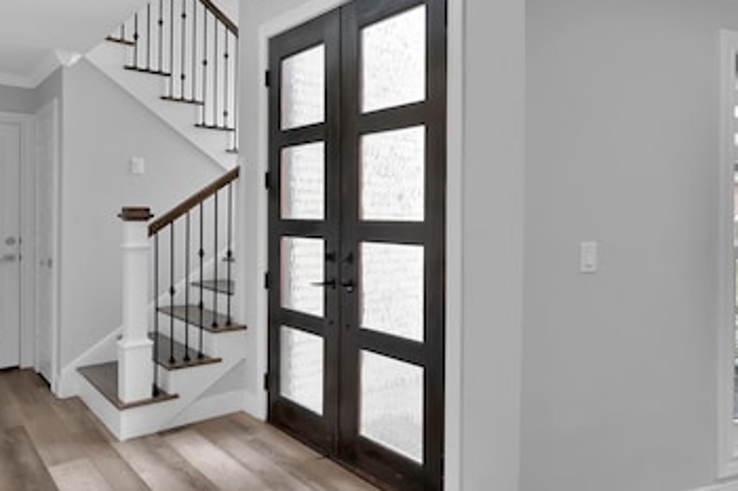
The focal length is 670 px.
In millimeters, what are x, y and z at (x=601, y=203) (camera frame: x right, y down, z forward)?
(875, -158, 2406)

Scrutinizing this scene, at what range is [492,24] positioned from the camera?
2390mm

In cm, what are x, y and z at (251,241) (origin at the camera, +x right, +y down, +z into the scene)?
(-69, -3, 428)

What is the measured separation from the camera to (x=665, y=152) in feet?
8.16

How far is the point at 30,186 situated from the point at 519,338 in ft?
15.2

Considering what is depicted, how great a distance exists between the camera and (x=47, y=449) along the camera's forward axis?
3.86m

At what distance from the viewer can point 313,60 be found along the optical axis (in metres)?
3.66

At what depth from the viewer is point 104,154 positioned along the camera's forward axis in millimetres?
5118

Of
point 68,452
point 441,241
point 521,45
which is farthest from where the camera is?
point 68,452

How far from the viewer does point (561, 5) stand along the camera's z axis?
2307 mm

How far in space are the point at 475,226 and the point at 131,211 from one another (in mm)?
2298

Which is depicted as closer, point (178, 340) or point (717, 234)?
point (717, 234)

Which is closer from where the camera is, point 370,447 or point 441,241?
point 441,241

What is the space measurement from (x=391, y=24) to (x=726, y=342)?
78.9 inches

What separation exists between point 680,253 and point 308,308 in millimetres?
1986

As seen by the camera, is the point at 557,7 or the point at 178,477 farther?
the point at 178,477

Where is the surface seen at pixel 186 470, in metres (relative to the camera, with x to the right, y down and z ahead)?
(-0.85, 1.08, 3.45)

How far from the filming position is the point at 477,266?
250cm

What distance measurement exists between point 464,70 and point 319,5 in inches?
50.3

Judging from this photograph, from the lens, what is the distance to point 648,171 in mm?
2465

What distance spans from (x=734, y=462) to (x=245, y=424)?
2.66 meters

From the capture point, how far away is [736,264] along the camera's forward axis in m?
2.76

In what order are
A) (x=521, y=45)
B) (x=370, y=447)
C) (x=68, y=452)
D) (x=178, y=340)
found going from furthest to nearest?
1. (x=178, y=340)
2. (x=68, y=452)
3. (x=370, y=447)
4. (x=521, y=45)
